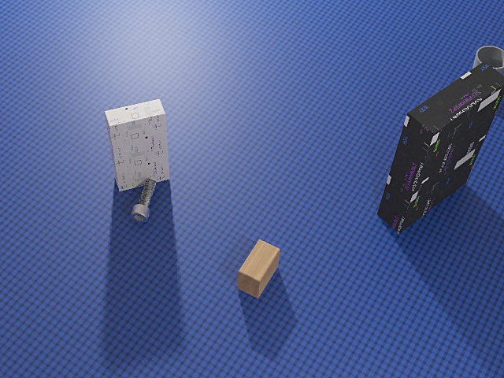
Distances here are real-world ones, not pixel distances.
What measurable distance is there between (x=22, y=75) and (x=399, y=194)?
809 mm

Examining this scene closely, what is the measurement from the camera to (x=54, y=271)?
4.323 feet

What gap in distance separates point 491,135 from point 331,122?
0.320 m

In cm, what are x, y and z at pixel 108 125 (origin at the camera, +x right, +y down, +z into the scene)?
(-24.0, -10.6, 129.7)

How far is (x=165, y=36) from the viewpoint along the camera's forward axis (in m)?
1.682

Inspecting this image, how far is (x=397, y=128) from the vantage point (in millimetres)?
1549

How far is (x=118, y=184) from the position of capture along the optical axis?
1.407 meters

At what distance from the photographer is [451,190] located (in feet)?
4.723

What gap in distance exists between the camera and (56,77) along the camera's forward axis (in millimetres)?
1593

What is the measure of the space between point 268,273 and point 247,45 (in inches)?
23.45

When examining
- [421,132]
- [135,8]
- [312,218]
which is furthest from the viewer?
[135,8]

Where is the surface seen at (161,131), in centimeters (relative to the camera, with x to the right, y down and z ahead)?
(-15.5, -10.0, 133.4)

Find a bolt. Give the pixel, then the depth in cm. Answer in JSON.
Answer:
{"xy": [144, 201], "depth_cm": 138.5}

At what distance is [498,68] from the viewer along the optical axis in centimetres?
152.4

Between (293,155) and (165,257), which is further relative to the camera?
(293,155)

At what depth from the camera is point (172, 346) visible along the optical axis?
1.244m

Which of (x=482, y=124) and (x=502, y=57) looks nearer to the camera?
(x=482, y=124)

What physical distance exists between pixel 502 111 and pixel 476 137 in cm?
29.9
